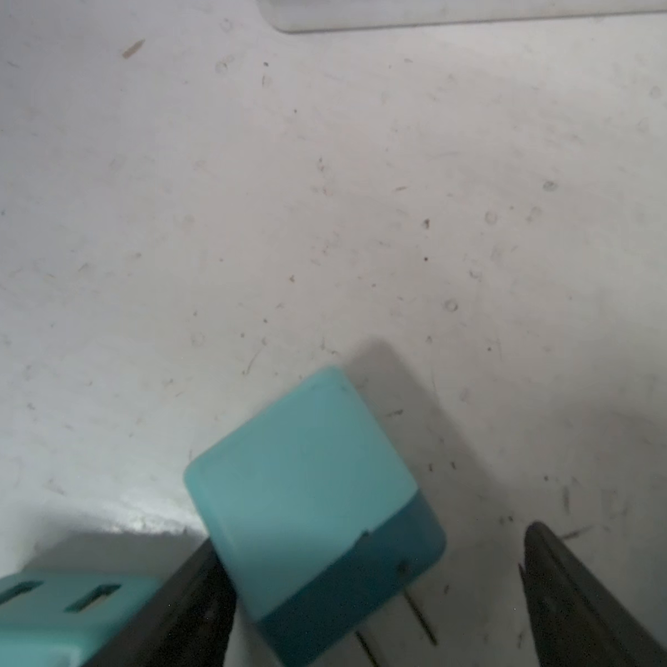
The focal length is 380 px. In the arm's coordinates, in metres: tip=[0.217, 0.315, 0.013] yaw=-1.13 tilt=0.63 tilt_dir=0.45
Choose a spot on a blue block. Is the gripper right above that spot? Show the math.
Blue block: pixel (325, 531)
Where the gripper would land: (380, 541)
Error right in the picture ≈ -0.012 m
Error up in the picture ≈ 0.008 m
Picture right, in the arm's axes = (cos(yaw), sin(yaw)) = (cos(-1.13), sin(-1.13)) = (0.427, -0.904)
Picture up, in the arm's axes = (-sin(yaw), cos(yaw)) = (0.904, 0.427)
Move = error right × picture right + error up × picture up = -0.012 × (0.427, -0.904) + 0.008 × (0.904, 0.427) = (0.002, 0.014) m
New position = tip + move = (0.217, 0.315) + (0.002, 0.014) = (0.219, 0.329) m
Length of the move = √(0.002² + 0.014²) = 0.014 m
Lined up (within 0.02 m)? 0.014 < 0.02, so yes
